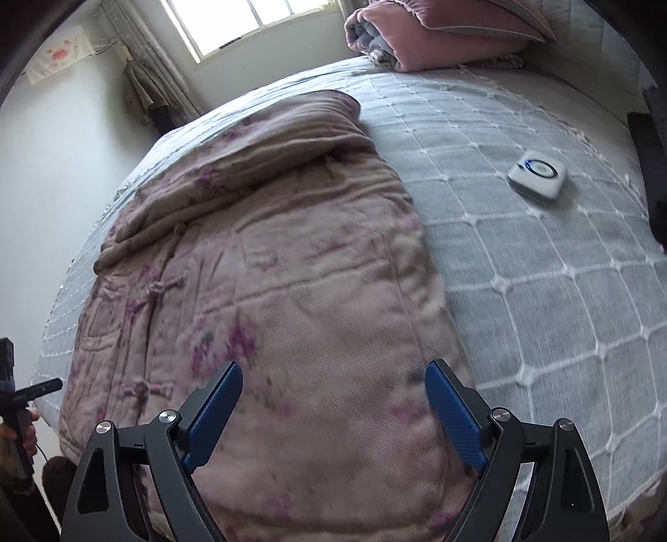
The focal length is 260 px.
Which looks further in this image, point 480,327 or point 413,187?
point 413,187

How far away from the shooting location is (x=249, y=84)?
5.429ft

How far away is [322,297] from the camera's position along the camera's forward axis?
0.158 m

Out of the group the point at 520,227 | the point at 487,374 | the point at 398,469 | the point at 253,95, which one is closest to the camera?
the point at 398,469

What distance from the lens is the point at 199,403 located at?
3.00 inches

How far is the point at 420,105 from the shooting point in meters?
0.359

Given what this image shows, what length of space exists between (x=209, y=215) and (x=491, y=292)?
31.8cm

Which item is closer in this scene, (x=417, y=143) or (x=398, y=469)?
(x=398, y=469)

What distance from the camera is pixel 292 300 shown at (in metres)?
0.165

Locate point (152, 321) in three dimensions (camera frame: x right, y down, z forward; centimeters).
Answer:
(-19.7, 3.0, 22.6)

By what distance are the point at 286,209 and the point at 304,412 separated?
0.583ft

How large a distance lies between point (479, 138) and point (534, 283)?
234 millimetres

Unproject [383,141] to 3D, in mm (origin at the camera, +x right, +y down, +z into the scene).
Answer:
(68, -213, 309)

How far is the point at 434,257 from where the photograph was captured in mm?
193

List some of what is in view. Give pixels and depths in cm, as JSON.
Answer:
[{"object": "grey bedspread", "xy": [542, 271], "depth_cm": 15.4}, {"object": "pink floral padded jacket", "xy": [267, 292], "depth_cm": 17.6}]

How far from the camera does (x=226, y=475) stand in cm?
12.0

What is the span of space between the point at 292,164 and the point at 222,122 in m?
0.810

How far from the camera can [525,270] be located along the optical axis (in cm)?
16.0
